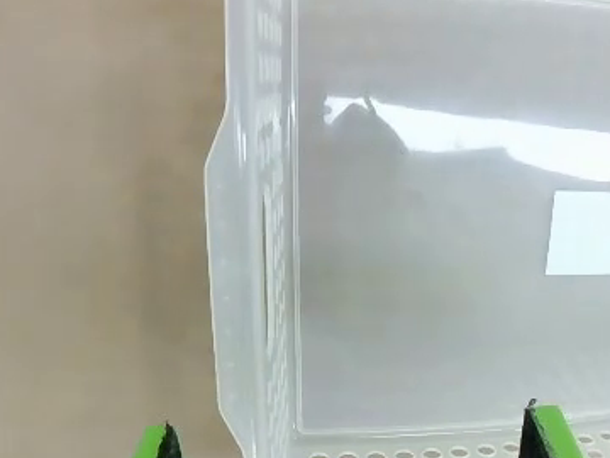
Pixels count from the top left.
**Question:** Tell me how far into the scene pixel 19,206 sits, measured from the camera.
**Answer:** ~0.22 m

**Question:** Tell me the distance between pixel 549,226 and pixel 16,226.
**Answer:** ~0.22 m

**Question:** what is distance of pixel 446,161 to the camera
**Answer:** ~0.24 m

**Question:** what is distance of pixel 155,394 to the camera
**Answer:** ~0.25 m

